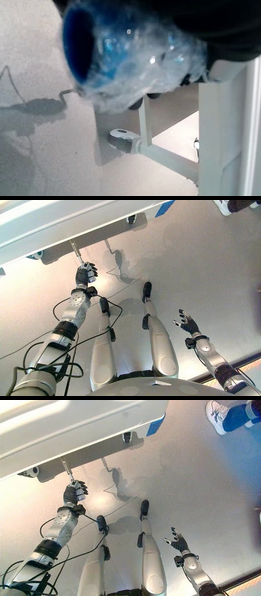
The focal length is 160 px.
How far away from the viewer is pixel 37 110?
498 millimetres

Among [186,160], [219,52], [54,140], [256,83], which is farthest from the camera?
[54,140]

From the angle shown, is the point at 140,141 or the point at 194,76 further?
the point at 140,141

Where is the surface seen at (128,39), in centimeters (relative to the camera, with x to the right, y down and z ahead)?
(-0.2, -3.5, 9.8)

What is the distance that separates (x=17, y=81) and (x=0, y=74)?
0.138 ft

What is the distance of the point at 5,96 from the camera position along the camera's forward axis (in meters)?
0.442

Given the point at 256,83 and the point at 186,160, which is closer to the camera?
the point at 256,83

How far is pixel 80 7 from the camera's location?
0.094 meters

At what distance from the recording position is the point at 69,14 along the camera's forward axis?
0.095 meters

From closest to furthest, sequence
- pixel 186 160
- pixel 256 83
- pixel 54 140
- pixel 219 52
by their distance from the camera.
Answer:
pixel 219 52 < pixel 256 83 < pixel 186 160 < pixel 54 140

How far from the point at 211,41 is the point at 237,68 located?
0.078 feet

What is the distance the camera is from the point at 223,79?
0.107 metres

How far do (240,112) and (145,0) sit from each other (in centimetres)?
21.4

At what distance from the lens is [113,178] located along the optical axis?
0.732m

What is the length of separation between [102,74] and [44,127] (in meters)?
0.501

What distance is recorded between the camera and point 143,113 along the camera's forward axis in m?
0.572

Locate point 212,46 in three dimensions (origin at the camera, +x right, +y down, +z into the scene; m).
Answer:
(0.050, -0.032, 0.099)

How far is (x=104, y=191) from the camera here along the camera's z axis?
0.695m

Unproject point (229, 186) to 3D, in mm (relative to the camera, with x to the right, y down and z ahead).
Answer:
(171, 153, 265)

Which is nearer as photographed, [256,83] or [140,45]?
[140,45]

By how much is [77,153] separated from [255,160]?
55.1 centimetres

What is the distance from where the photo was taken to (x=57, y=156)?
1.794 feet

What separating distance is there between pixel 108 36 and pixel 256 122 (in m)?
0.236
